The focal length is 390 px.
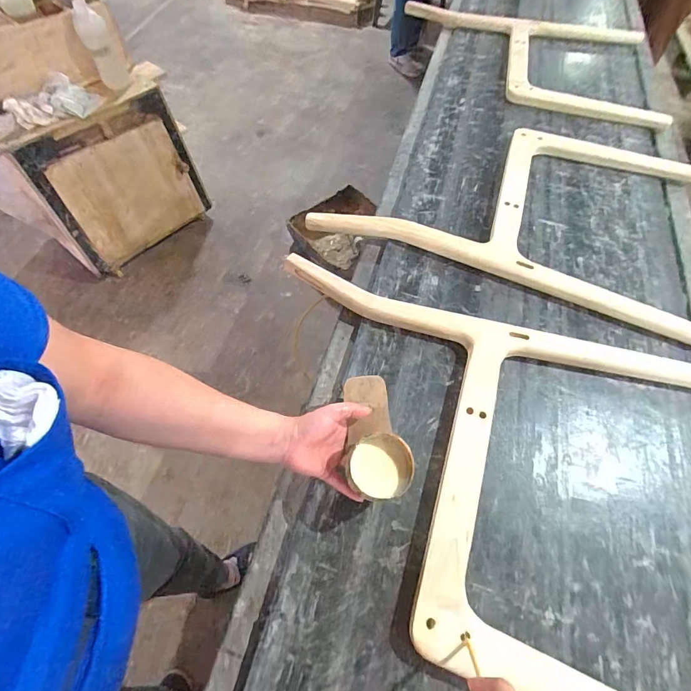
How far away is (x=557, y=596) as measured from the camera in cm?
49.4

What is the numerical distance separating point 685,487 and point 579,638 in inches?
10.69

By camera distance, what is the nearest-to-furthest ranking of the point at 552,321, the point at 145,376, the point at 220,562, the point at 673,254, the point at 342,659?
the point at 145,376 → the point at 342,659 → the point at 552,321 → the point at 673,254 → the point at 220,562

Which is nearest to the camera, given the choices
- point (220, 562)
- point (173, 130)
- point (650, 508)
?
point (650, 508)

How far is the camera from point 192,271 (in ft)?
5.209

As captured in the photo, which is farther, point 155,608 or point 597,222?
point 155,608

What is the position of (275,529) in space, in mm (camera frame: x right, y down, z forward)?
(-94, 247, 543)

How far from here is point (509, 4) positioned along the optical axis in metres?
1.533

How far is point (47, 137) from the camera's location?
109.0 cm

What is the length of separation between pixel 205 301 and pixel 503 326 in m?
1.225

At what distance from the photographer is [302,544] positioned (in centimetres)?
52.6

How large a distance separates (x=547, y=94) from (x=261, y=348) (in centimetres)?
119.0

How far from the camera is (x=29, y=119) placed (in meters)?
1.057

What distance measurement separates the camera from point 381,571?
1.682 feet

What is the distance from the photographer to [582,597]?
495 mm

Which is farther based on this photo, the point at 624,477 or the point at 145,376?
the point at 624,477

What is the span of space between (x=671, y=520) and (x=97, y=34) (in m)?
1.615

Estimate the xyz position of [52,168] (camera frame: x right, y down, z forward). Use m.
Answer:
(-0.837, -0.510, 1.129)

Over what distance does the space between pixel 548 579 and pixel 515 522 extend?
71 mm

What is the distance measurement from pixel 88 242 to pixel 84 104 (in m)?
0.436

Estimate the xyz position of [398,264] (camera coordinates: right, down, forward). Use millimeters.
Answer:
(106, -162, 757)

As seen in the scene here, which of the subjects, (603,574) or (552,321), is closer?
(603,574)

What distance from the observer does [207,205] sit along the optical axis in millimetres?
1644
